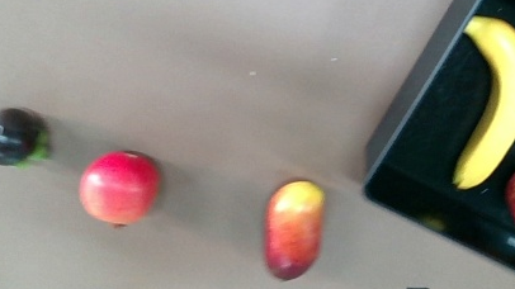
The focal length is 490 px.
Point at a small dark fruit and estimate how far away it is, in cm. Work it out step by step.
Pixel: (10, 137)
Edge pixels: (12, 108), (12, 165)
Size in the image = 165 − 108 = 57 px
True size ≈ 6.2 cm
Depth = focal length × true size ÷ size in the image = 490 × 6.2 ÷ 57 = 53.3 cm
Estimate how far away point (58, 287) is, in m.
0.633
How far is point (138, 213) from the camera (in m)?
0.537
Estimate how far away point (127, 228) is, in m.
0.602
